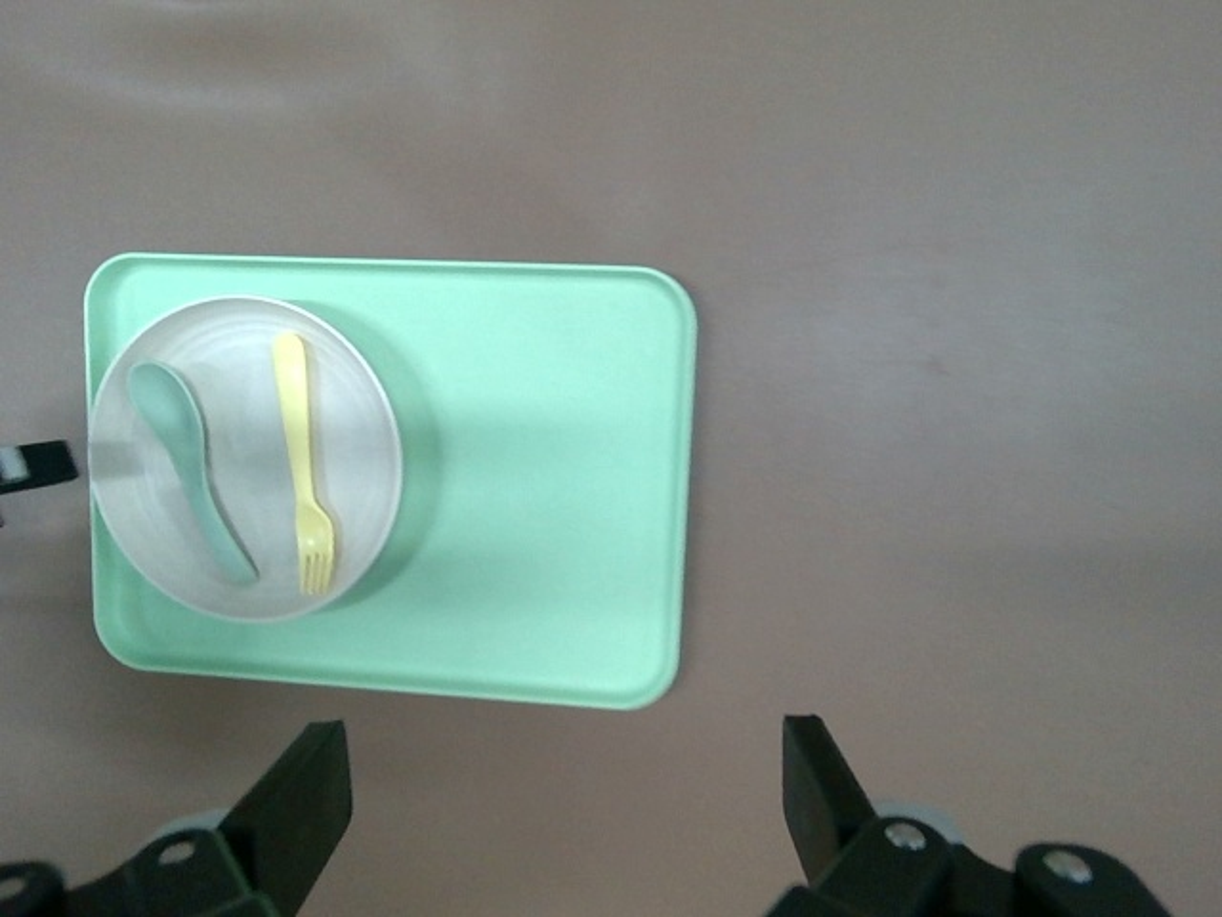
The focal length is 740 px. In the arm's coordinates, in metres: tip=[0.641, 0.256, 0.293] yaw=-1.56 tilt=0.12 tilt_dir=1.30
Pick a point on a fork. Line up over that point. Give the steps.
Fork: at (316, 530)
Spot straight below the gripper: (646, 519)
Error right in the picture ≈ -0.204 m
Error up in the picture ≈ -0.006 m
Picture right, in the arm's axes = (cos(yaw), sin(yaw)) = (cos(-1.56), sin(-1.56)) = (0.011, -1.000)
Picture up, in the arm's axes = (-sin(yaw), cos(yaw)) = (1.000, 0.011)
Move = error right × picture right + error up × picture up = -0.204 × (0.011, -1.000) + (-0.006) × (1.000, 0.011) = (-0.008, 0.204) m
Goal = tip + move = (0.641, 0.256) + (-0.008, 0.204) = (0.633, 0.460) m
Length of the move = √((-0.008)² + 0.204²) = 0.204 m
Already lined up (within 0.02 m)? 0.204 ≥ 0.02, so no
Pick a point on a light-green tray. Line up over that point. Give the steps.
Light-green tray: at (524, 581)
Spot straight below the gripper: (646, 519)
Error right in the picture ≈ -0.076 m
Error up in the picture ≈ -0.039 m
Picture right, in the arm's axes = (cos(yaw), sin(yaw)) = (cos(-1.56), sin(-1.56)) = (0.011, -1.000)
Picture up, in the arm's axes = (-sin(yaw), cos(yaw)) = (1.000, 0.011)
Move = error right × picture right + error up × picture up = -0.076 × (0.011, -1.000) + (-0.039) × (1.000, 0.011) = (-0.040, 0.076) m
Goal = tip + move = (0.641, 0.256) + (-0.040, 0.076) = (0.601, 0.332) m
Length of the move = √((-0.040)² + 0.076²) = 0.086 m
Already lined up (within 0.02 m)? 0.086 ≥ 0.02, so no
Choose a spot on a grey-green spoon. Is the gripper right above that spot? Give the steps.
Grey-green spoon: at (159, 392)
Spot straight below the gripper: (646, 519)
Error right in the picture ≈ -0.293 m
Error up in the picture ≈ 0.081 m
Picture right, in the arm's axes = (cos(yaw), sin(yaw)) = (cos(-1.56), sin(-1.56)) = (0.011, -1.000)
Picture up, in the arm's axes = (-sin(yaw), cos(yaw)) = (1.000, 0.011)
Move = error right × picture right + error up × picture up = -0.293 × (0.011, -1.000) + 0.081 × (1.000, 0.011) = (0.078, 0.294) m
Goal = tip + move = (0.641, 0.256) + (0.078, 0.294) = (0.719, 0.550) m
Length of the move = √(0.078² + 0.294²) = 0.304 m
Lined up (within 0.02 m)? 0.304 ≥ 0.02, so no
